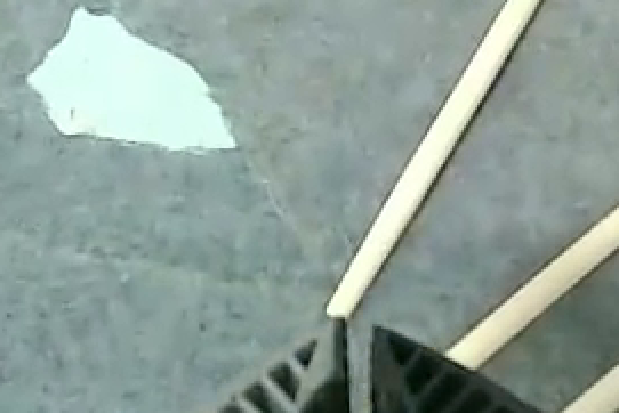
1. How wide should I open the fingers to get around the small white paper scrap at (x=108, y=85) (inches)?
0.7 in
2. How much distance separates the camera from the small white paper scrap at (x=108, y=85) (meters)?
0.188 m
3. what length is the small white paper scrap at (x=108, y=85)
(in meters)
0.035 m
